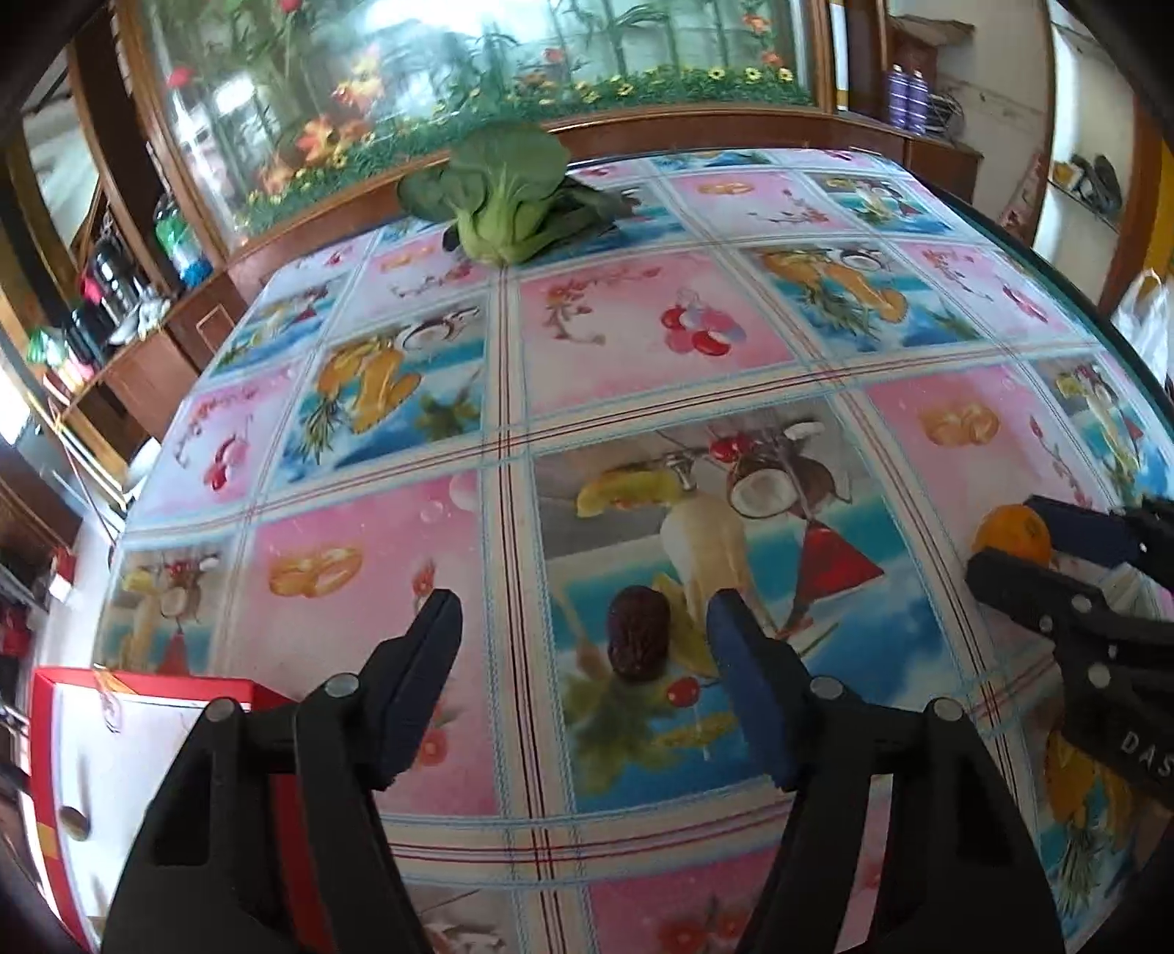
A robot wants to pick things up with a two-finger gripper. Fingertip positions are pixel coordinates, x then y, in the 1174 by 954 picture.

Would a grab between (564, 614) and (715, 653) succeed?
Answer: Yes

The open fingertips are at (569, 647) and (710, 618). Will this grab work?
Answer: Yes

